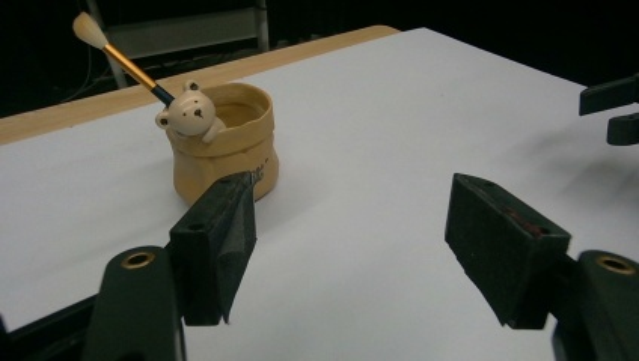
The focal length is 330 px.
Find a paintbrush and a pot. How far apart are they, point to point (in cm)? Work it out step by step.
Paintbrush: at (119, 59), depth ~ 21.0 cm
Pot: at (226, 139), depth ~ 21.8 cm
Gap in the image plane ~ 8.5 cm
Depth gap = 21.8 - 21.0 = 0.8 cm
Distance = sqrt(gap in the image plane**2 + depth gap**2) = sqrt(8.5**2 + 0.8**2) = 8.5 cm
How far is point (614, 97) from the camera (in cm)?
28.1
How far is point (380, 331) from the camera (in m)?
0.202
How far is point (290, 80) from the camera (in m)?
0.438
